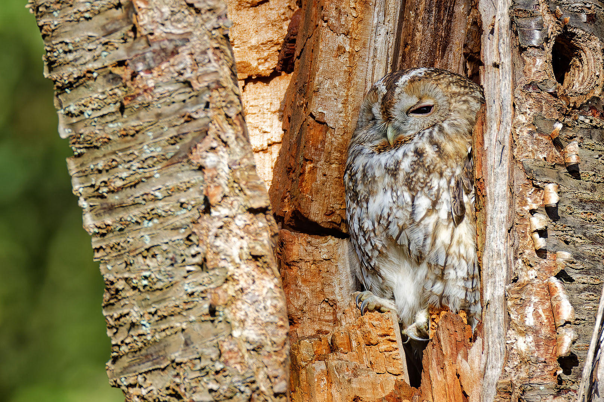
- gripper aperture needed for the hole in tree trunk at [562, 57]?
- Around 1.0 inches
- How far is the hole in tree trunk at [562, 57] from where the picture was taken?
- Around 26.8 inches
